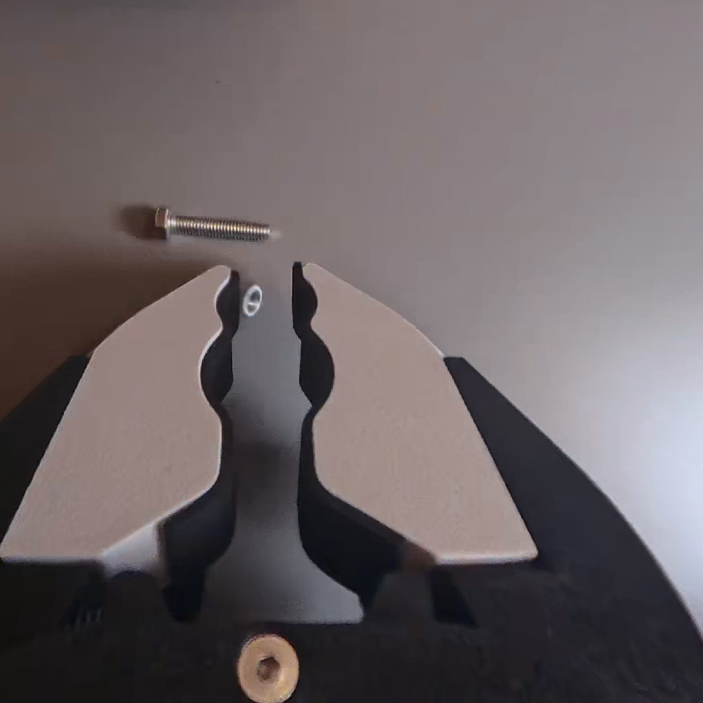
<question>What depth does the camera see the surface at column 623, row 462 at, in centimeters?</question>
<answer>17.4 cm.</answer>
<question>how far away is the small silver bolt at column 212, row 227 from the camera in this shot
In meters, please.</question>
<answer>0.155 m.</answer>
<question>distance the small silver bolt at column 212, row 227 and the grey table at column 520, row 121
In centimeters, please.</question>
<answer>10.9 cm.</answer>
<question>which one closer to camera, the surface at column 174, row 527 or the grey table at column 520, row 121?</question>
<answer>The surface at column 174, row 527.</answer>
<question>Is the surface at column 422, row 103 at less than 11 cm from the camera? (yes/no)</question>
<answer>No.</answer>
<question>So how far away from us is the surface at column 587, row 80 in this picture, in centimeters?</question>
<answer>18.3 cm.</answer>
